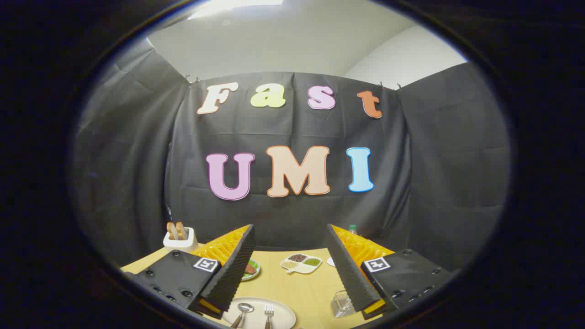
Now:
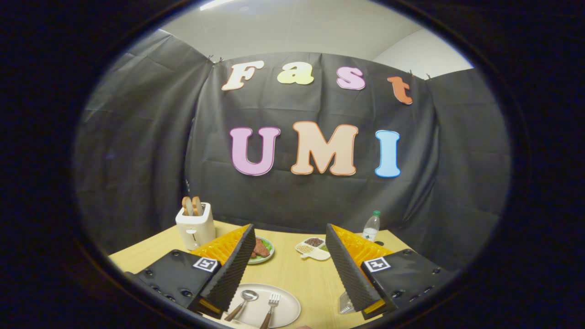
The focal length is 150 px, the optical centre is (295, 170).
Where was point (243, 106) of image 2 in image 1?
[218, 131]
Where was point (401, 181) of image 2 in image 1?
[376, 194]
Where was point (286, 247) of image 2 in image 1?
[271, 264]
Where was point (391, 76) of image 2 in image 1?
[361, 91]
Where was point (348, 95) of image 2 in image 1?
[318, 115]
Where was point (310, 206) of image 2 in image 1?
[289, 226]
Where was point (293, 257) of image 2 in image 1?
[279, 272]
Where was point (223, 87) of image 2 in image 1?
[198, 111]
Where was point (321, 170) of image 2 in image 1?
[297, 191]
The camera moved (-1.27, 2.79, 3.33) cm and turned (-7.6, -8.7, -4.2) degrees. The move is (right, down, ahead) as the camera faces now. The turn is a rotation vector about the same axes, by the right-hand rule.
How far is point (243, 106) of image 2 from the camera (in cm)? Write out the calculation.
Match in image 1: (218, 131)
Lens distortion: too large to triangulate
Depth by eye ≈ 77.0 cm
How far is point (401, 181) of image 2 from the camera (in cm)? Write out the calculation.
Match in image 1: (376, 194)
Lens distortion: too large to triangulate
Depth by eye ≈ 70.0 cm
